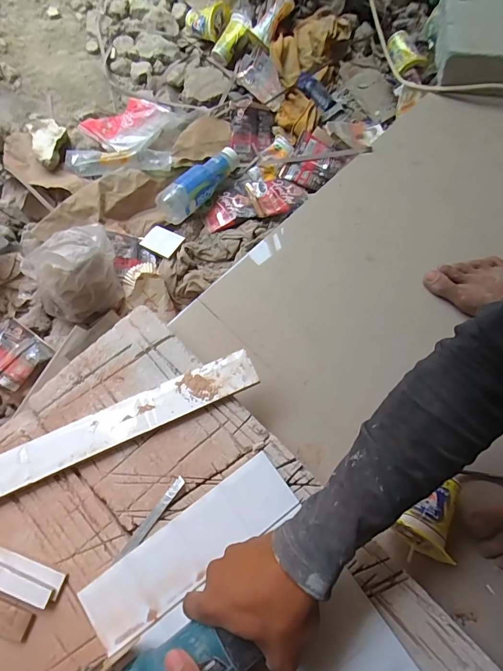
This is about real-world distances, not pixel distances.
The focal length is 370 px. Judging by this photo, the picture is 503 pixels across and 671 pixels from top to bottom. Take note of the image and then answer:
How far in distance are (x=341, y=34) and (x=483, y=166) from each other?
16.60 inches

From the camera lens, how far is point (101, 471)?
0.453 meters

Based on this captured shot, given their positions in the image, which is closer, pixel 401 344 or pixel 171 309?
pixel 401 344

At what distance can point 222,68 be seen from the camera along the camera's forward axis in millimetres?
788

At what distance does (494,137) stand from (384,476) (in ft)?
2.209

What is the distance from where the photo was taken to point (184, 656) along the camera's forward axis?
0.314 metres

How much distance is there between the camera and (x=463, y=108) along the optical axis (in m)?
0.684

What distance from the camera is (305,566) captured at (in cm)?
29.0

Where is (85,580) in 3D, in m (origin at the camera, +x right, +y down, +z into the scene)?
(-0.184, 0.271, 0.415)

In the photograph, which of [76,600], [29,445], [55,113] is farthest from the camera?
[55,113]

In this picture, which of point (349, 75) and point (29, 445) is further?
point (349, 75)

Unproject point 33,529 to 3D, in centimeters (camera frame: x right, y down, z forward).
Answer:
(-25.2, 22.4, 43.4)

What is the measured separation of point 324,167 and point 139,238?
369 mm

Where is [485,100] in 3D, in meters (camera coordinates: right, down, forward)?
(0.428, -0.429, 0.685)

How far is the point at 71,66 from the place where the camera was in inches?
30.06

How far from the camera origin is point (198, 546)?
41.5cm

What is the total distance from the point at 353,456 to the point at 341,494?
3.4 centimetres

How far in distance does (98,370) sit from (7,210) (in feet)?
1.288

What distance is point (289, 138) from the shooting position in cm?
73.9

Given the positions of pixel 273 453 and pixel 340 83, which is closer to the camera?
pixel 273 453

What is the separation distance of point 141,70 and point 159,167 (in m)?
0.254

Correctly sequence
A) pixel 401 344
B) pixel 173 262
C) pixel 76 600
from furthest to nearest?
pixel 173 262
pixel 401 344
pixel 76 600

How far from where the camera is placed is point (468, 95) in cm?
68.0
